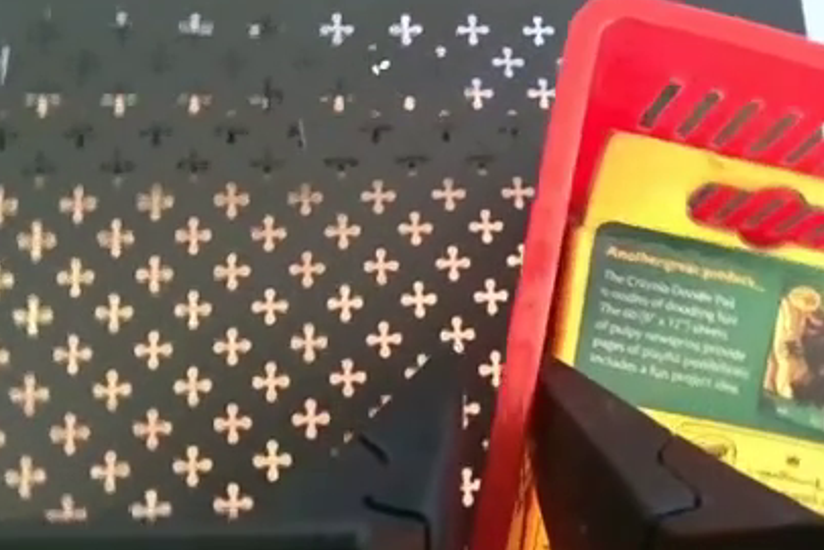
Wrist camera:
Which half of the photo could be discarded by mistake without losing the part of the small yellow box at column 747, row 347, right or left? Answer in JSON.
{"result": "left"}
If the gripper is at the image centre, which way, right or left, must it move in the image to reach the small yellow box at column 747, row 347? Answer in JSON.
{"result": "right"}
